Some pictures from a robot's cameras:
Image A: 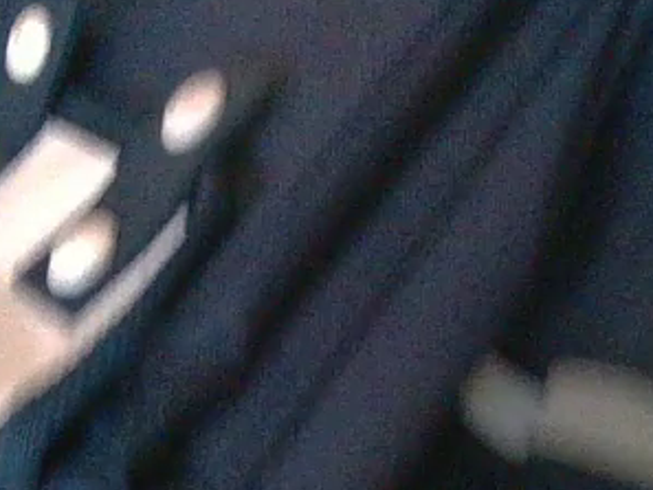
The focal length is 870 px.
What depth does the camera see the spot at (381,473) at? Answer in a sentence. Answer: From where the picture was taken, the spot at (381,473) is about 0.134m away.
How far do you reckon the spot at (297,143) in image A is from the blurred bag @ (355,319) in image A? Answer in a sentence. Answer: The 3D distance between the spot at (297,143) in image A and the blurred bag @ (355,319) in image A comes to 0.038m.
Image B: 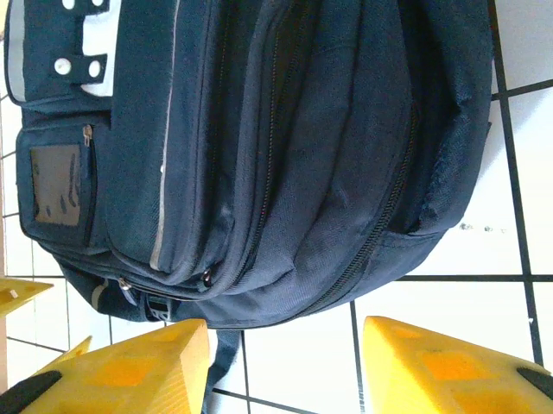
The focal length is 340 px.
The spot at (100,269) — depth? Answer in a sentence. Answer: The camera sees the spot at (100,269) at a depth of 0.302m.
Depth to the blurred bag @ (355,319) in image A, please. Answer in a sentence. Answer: The scene depth at the blurred bag @ (355,319) in image A is 0.145m.
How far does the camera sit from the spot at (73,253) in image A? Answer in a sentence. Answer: The spot at (73,253) in image A appears at a camera distance of 0.164m.
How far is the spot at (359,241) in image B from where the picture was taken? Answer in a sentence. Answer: The spot at (359,241) in image B has a depth from the camera of 0.157m.
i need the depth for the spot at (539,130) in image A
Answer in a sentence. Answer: The photo places the spot at (539,130) in image A at a depth of 0.151m.
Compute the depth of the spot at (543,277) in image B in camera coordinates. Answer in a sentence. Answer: Looking through the camera, the spot at (543,277) in image B is about 0.176m away.
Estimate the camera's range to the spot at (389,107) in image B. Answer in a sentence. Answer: The photo places the spot at (389,107) in image B at a depth of 0.151m.
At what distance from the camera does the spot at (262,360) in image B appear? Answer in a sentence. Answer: The distance between the lens and the spot at (262,360) in image B is 0.275m.
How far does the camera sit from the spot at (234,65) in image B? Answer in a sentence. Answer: As far as I can tell, the spot at (234,65) in image B is 0.157m from the camera.
